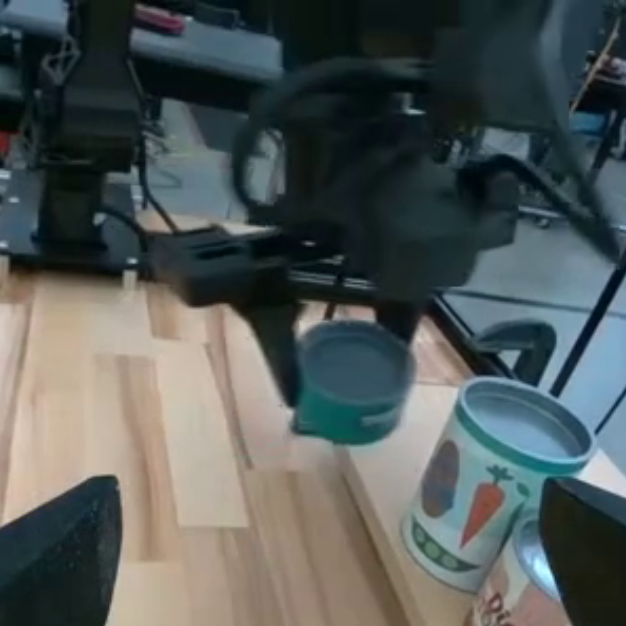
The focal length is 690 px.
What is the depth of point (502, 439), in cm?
28.7
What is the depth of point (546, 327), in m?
0.648
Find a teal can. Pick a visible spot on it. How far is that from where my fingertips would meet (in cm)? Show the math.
Where the fingertips would meet: at (344, 499), depth ~ 10.9 cm
Teal can: at (350, 384), depth ~ 36.1 cm
Forward = object depth - fingertip depth = 36.1 - 10.9 = 25.2 cm
Right of the fingertips ~ 2.8 cm
Down from the fingertips ~ -1.8 cm
Distance = sqrt(forward**2 + right**2 + down**2) = sqrt(25.2**2 + 2.8**2 + (-1.8)**2) = 25.4 cm
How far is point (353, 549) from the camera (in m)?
0.401
